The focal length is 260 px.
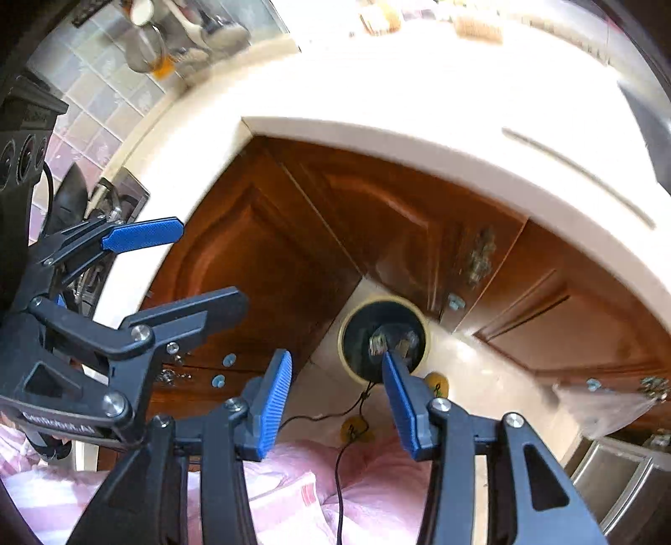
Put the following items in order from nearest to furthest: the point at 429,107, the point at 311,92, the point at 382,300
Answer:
1. the point at 429,107
2. the point at 311,92
3. the point at 382,300

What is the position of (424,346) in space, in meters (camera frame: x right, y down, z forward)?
(0.219, 0.144, 0.603)

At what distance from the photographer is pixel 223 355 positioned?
49.5cm

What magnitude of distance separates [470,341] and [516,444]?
2.532 ft

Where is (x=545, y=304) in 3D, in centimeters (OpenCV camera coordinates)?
(25.6, 2.1, 23.7)

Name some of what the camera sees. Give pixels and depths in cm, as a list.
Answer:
- bin (423, 331): 62.3 cm

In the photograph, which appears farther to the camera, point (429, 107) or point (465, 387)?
point (465, 387)

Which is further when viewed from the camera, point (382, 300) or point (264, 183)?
point (382, 300)

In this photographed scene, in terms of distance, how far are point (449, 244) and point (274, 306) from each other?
0.409 m

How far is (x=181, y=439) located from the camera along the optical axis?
0.063 metres

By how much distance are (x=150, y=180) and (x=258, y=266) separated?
25.4 centimetres

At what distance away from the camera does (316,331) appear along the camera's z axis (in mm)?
821

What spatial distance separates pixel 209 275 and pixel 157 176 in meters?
0.184

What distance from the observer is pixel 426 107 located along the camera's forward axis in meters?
0.160

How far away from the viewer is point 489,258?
23.6 cm

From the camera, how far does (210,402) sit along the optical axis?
525 millimetres

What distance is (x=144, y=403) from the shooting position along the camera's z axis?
60 mm

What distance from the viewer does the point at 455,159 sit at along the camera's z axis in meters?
0.145
